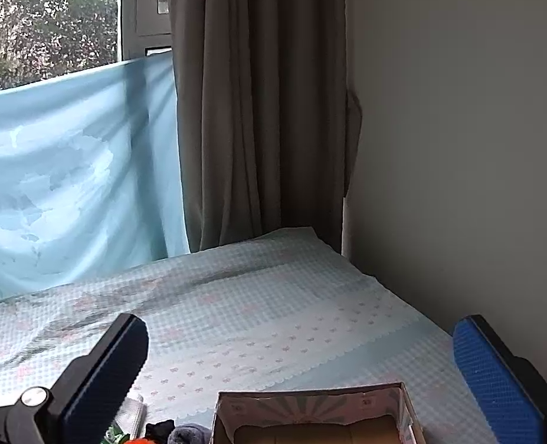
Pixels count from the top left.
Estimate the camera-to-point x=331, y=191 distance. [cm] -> 124.5
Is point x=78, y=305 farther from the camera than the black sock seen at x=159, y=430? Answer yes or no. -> Yes
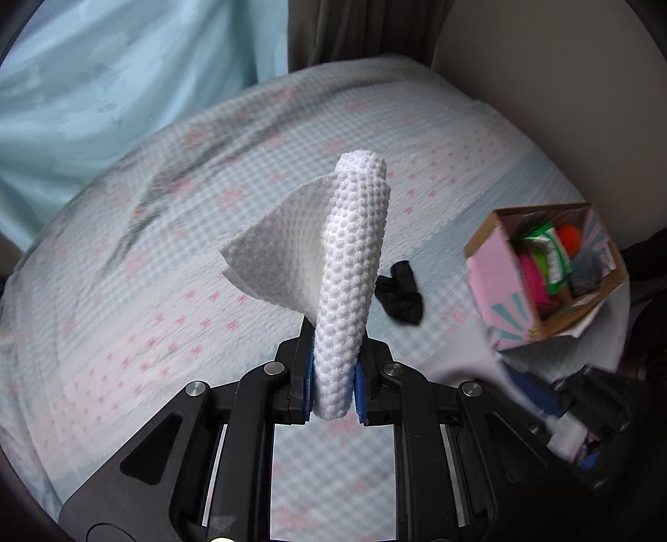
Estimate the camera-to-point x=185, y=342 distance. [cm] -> 28.0
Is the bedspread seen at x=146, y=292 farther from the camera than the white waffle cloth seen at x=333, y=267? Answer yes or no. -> Yes
